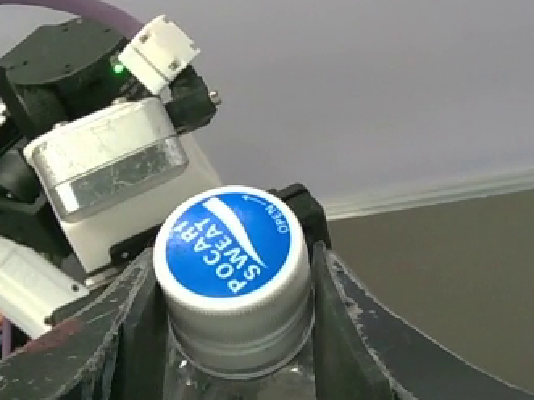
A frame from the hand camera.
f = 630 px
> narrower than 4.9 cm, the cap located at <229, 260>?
yes
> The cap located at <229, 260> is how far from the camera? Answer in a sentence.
As far as I can tell, the cap located at <229, 260> is 12.2 cm from the camera.
